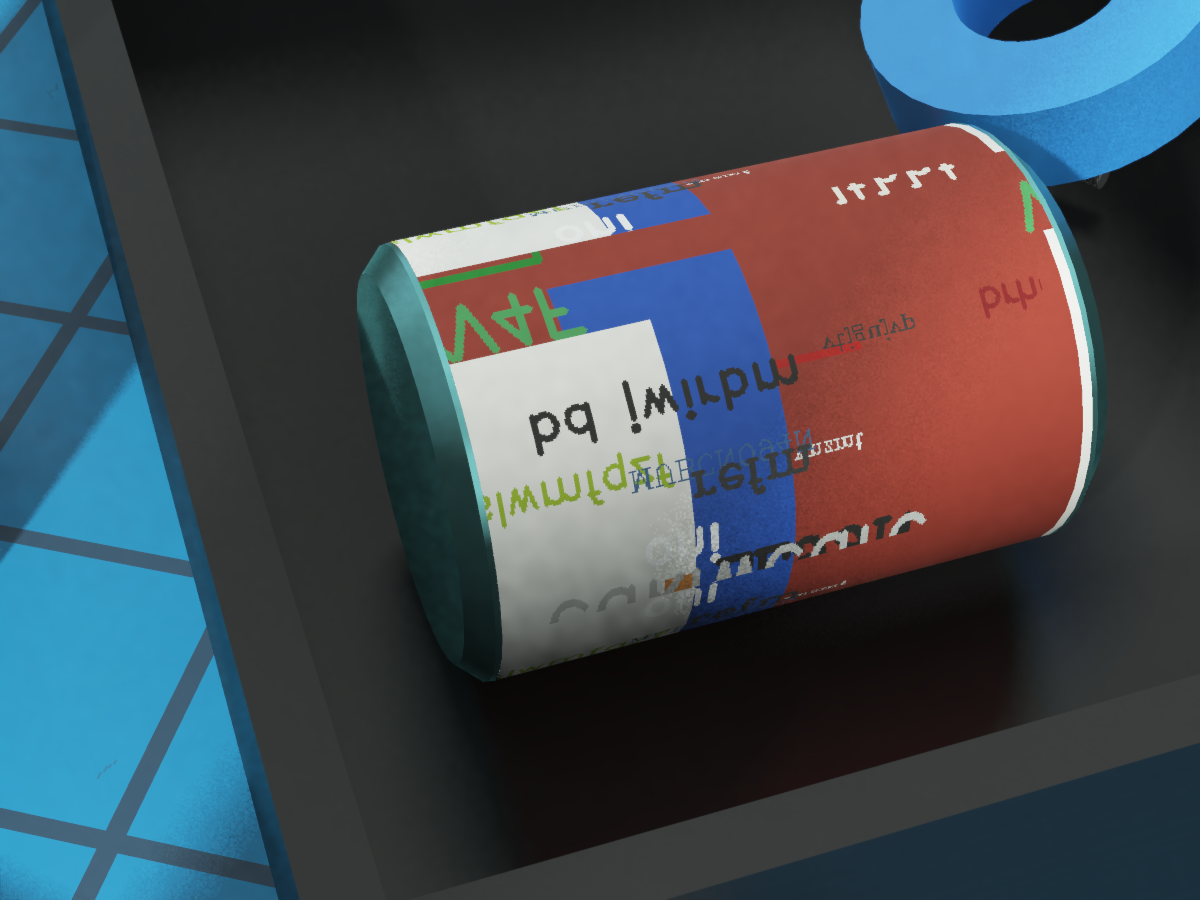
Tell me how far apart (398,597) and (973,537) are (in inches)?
4.02

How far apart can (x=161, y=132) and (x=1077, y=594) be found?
0.754 feet

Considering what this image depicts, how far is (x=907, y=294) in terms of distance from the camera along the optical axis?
32.1cm

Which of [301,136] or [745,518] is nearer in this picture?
[745,518]

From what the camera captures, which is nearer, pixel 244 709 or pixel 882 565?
pixel 244 709

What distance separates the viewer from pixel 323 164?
45.7 centimetres

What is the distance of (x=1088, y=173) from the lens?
0.36 metres

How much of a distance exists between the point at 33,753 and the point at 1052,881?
0.17 metres

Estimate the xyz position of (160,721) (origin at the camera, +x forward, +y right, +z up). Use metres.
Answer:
(0.353, -0.075, -0.046)

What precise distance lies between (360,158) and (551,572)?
6.87 inches

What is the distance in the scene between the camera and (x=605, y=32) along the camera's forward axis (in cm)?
49.3

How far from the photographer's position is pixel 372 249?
0.44 metres

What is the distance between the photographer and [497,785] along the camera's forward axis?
1.114ft

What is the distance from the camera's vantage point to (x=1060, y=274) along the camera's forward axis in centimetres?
32.7

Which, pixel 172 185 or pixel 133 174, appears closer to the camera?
pixel 133 174

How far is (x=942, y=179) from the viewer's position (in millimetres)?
334

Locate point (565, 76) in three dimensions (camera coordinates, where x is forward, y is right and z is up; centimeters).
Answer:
(48.0, -0.8, 8.7)
